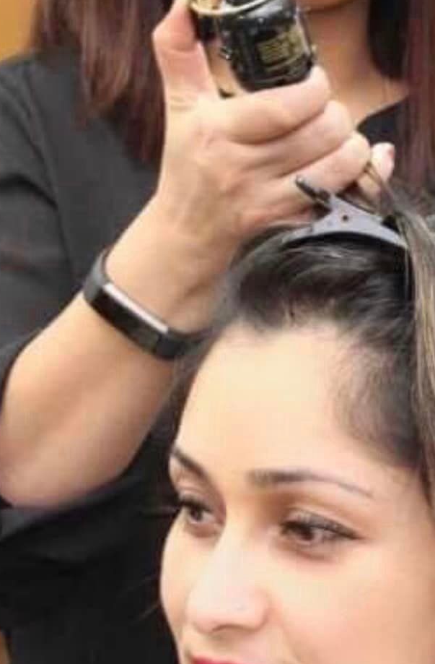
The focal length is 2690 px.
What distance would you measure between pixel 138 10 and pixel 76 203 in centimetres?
13

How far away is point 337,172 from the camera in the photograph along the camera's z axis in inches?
57.1

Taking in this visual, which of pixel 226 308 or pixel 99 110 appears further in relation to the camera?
pixel 99 110

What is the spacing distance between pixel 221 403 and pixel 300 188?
0.15m

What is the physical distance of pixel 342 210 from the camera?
4.54 feet

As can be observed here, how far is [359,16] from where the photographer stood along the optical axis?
172cm

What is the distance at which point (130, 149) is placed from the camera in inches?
66.3

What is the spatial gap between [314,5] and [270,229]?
0.27 meters

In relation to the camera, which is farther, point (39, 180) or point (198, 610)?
point (39, 180)

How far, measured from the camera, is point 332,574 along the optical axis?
128 cm

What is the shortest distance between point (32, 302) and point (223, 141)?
0.89 ft

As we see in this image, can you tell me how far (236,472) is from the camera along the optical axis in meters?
1.30

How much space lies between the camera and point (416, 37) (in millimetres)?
1717

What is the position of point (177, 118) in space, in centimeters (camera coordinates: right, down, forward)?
(-2, -11, 145)

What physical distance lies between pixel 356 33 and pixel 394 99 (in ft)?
0.16

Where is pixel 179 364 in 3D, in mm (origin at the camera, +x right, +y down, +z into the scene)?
(-21, 18, 1482)

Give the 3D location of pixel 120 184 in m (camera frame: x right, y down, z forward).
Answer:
(-0.06, -0.09, 1.68)

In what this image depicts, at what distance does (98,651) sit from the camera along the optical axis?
67.0 inches

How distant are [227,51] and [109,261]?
5.9 inches

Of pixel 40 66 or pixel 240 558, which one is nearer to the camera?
pixel 240 558

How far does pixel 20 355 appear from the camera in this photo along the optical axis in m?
1.55
